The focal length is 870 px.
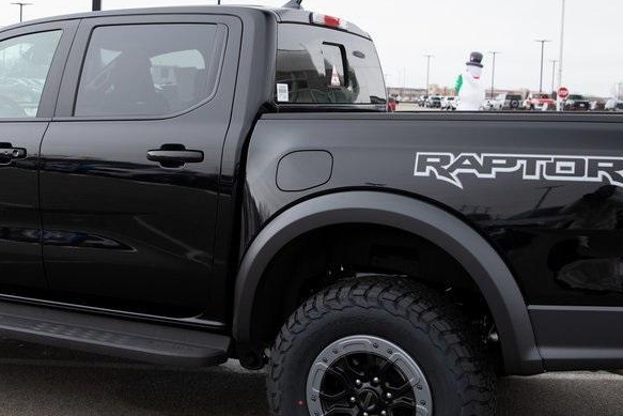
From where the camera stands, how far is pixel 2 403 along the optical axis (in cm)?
401

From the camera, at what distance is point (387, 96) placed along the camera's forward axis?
497cm

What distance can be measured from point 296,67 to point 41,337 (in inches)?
63.4

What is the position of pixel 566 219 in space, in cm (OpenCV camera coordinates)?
(83, 4, 294)

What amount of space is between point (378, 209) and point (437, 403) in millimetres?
692

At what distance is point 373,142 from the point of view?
319 centimetres

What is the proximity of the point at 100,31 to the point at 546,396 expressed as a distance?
9.25ft

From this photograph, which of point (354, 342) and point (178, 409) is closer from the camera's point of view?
point (354, 342)

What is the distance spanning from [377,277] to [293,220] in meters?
0.38

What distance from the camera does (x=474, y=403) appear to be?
303 cm

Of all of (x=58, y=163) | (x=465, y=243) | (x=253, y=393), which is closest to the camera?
(x=465, y=243)

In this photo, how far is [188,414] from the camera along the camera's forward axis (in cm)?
403

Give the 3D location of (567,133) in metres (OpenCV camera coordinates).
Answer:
(0.85, -0.25, 2.96)

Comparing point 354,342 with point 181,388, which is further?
point 181,388

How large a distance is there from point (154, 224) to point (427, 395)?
1.27m

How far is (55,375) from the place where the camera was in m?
4.48

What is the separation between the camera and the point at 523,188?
2.98 m

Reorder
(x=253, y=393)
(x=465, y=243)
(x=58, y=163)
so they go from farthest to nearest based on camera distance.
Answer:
(x=253, y=393) > (x=58, y=163) > (x=465, y=243)

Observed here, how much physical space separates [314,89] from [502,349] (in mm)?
1515

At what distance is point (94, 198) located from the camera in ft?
11.9

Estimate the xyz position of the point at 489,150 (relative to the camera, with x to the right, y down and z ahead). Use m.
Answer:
(0.61, -0.20, 3.01)

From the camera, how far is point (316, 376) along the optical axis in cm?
320

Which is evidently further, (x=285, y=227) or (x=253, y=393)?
(x=253, y=393)
